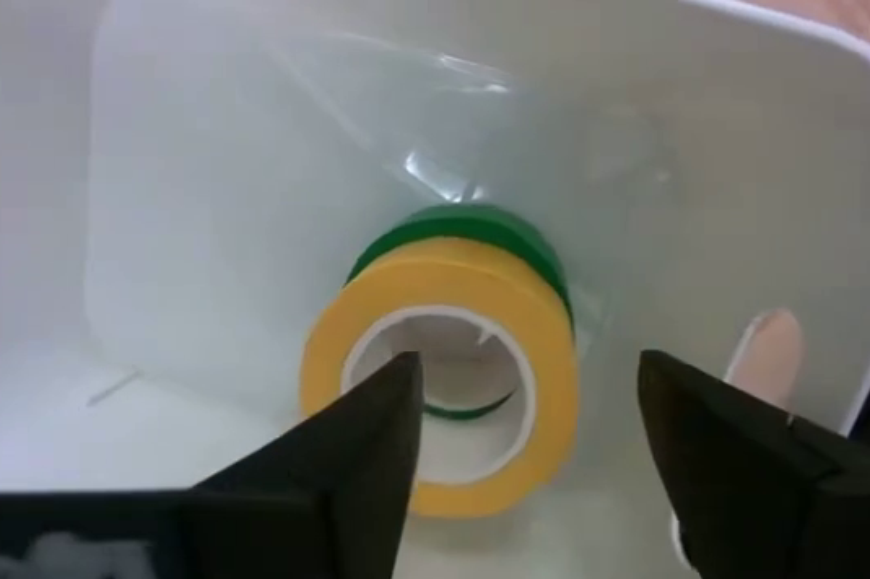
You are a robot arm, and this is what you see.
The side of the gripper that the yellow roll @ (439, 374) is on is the left.
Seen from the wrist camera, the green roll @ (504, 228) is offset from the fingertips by 0.7 cm to the left.
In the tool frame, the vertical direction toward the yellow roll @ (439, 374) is down.
